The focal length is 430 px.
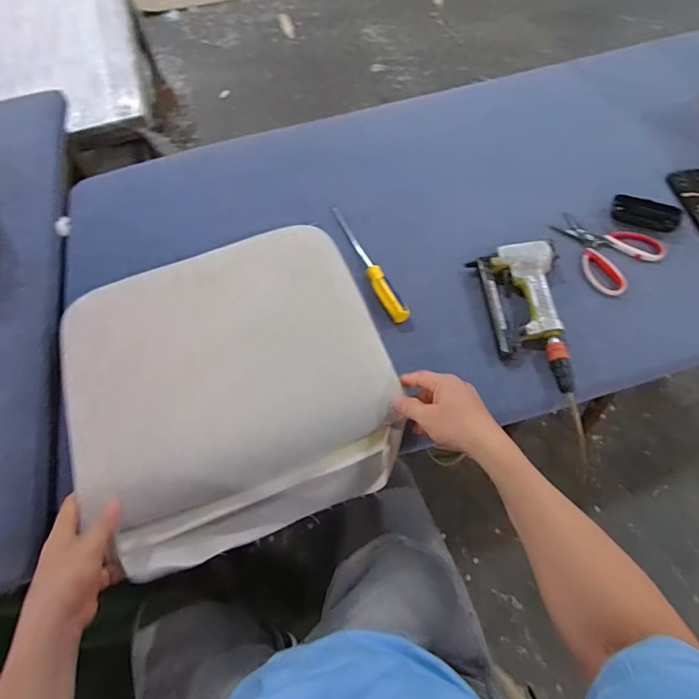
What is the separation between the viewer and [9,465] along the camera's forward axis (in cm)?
57.5

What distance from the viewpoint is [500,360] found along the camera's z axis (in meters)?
0.650

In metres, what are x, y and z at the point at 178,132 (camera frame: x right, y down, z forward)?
(-0.883, -1.120, 2.214)

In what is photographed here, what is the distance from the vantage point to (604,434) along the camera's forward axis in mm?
1376

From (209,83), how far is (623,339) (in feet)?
8.091

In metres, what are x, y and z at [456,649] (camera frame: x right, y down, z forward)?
(0.123, 0.346, 0.496)

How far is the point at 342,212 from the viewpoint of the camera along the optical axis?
81.4 cm

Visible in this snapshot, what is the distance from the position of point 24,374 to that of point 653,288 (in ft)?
3.298

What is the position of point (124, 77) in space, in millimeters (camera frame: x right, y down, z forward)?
(-673, -812, 1283)

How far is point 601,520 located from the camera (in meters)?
1.204

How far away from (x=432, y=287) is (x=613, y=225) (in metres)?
0.346

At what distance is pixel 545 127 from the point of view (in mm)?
906

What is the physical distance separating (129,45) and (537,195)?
1368 millimetres

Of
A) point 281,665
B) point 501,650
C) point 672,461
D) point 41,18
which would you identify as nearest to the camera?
point 281,665

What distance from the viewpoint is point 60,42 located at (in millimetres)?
1317

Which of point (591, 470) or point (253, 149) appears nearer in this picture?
point (253, 149)

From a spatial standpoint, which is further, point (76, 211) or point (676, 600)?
point (676, 600)

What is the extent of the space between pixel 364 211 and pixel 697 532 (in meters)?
1.204

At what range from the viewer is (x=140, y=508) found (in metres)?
0.543

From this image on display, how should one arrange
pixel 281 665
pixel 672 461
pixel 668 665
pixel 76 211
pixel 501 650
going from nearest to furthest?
pixel 668 665, pixel 281 665, pixel 76 211, pixel 501 650, pixel 672 461

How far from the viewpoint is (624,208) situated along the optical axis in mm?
757

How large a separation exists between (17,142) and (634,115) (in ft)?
4.141

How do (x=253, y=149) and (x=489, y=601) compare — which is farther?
(x=489, y=601)
